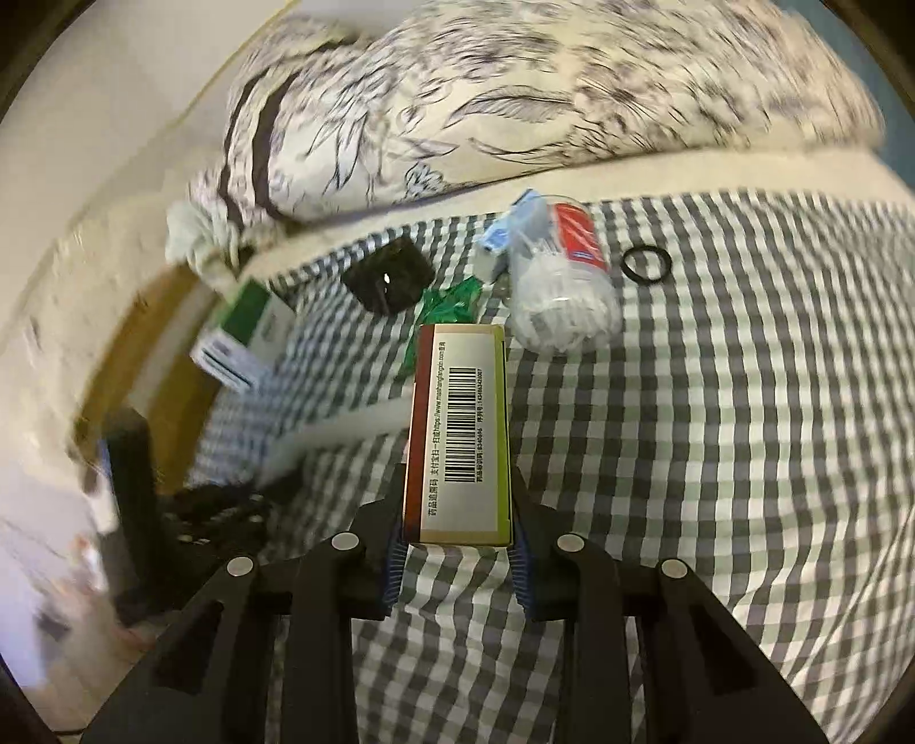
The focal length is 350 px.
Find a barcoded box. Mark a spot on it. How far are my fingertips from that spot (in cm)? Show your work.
Where the fingertips would meet: at (460, 482), depth ≈ 12.9 cm
Barcoded box: at (458, 435), depth ≈ 9.5 cm
Ahead = object depth − fingertip depth = 9.5 − 12.9 = -3.4 cm
Right of the fingertips ≈ -0.1 cm
Down from the fingertips ≈ -2.3 cm
Distance = √(ahead² + right² + down²) = √((-3.4)² + (-0.1)² + (-2.3)²) = 4.1 cm
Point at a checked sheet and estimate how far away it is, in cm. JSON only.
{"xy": [715, 430], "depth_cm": 14.7}
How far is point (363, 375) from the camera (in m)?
0.280
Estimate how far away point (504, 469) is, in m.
0.090
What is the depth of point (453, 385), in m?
0.102
